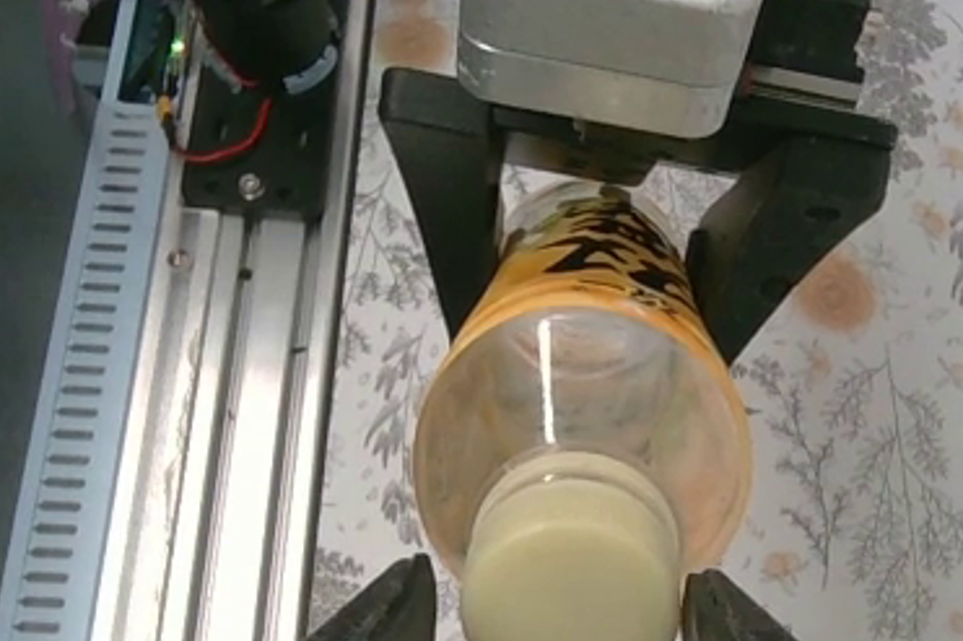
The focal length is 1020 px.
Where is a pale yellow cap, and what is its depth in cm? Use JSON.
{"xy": [572, 590], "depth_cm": 13.6}
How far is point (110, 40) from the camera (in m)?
0.540
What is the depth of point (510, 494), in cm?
14.2
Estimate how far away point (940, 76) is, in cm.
59.9
